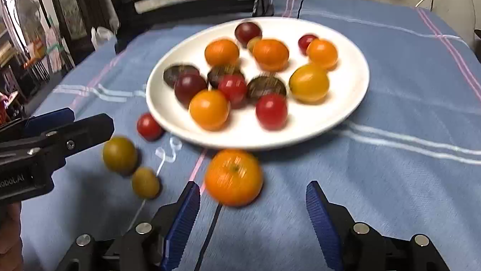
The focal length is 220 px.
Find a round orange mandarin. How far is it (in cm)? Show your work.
Pixel: (234, 176)
Opposite edges: (206, 170), (262, 186)
Apparent size = sqrt((262 - 206)^2 + (186 - 170)^2) = 58 px
True size: about 4.2 cm
Distance = focal length * true size / apparent size = 220 * 4.2 / 58 = 15.9 cm
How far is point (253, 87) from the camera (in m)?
0.216
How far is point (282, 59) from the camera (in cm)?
24.9
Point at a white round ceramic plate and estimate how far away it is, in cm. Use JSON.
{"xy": [352, 97], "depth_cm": 19.0}
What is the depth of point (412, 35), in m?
0.319
